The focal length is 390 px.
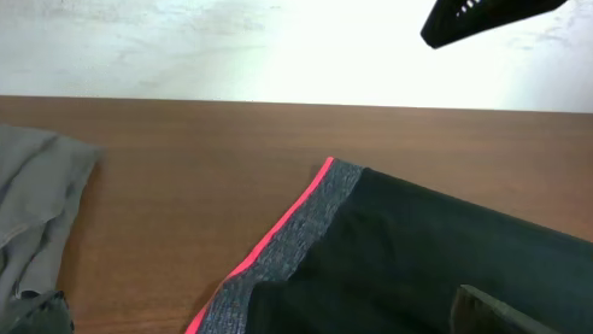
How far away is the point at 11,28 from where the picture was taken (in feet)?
1.618

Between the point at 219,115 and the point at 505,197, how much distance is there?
1.274 feet

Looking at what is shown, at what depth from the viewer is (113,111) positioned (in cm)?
53.2

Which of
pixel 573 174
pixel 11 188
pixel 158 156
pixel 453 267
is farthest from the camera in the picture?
pixel 573 174

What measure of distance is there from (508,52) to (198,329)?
672 mm

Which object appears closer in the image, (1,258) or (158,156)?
(1,258)

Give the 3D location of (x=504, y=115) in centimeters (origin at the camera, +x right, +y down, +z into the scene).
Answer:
(36.9, -9.2, 73.0)

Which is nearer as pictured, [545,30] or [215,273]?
[215,273]

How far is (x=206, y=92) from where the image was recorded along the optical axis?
603 mm

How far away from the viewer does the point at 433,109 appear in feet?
2.320

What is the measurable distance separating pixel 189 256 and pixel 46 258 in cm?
10.9

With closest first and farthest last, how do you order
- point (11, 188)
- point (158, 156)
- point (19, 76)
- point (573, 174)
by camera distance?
1. point (11, 188)
2. point (158, 156)
3. point (19, 76)
4. point (573, 174)

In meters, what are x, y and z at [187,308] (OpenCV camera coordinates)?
(-0.081, 0.105, 0.283)

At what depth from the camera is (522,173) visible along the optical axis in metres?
0.549

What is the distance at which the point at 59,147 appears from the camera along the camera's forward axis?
377mm

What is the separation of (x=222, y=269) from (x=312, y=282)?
0.248ft

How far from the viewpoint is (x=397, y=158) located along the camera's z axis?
532 millimetres

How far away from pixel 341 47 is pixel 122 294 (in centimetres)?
48.0

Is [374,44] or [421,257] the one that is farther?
[374,44]

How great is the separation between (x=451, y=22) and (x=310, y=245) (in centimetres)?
21.3

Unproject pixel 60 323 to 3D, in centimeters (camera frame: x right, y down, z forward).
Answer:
(-5.5, 3.7, 8.6)

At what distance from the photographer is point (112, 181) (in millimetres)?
399

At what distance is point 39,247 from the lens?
11.04 inches
